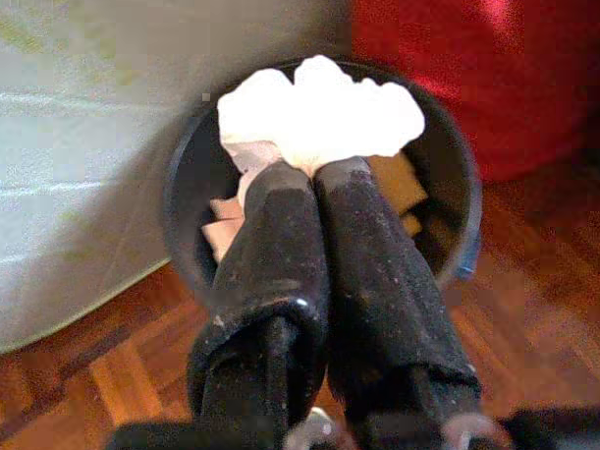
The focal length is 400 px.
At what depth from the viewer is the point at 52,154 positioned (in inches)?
14.61

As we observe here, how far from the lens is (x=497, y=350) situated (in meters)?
0.578

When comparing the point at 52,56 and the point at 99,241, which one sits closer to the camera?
the point at 52,56

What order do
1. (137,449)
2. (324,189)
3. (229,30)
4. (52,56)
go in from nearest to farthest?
(137,449)
(324,189)
(52,56)
(229,30)

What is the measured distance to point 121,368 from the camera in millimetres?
620

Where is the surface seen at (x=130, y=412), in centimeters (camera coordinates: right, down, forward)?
(-25.8, 28.4, 59.8)

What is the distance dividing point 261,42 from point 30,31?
0.200m

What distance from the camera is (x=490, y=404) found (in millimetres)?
555

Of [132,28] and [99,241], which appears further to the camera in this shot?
[99,241]

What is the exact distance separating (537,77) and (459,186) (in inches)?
6.40

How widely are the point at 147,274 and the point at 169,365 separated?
15.4 cm

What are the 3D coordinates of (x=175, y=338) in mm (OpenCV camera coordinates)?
(-199, 180, 627)

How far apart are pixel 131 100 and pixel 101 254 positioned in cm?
26.6

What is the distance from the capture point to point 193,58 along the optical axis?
0.371 meters

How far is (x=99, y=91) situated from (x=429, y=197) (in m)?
0.343

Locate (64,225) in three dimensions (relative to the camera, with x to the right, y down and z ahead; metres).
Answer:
(-0.275, 0.001, 0.458)

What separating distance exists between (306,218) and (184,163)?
0.357 m

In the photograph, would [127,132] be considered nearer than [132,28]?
No

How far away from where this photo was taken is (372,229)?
62 millimetres

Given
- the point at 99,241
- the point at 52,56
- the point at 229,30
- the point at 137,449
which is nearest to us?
the point at 137,449

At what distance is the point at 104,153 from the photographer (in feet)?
1.330

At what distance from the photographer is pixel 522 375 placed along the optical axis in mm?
564

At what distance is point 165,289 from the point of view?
65.2 centimetres
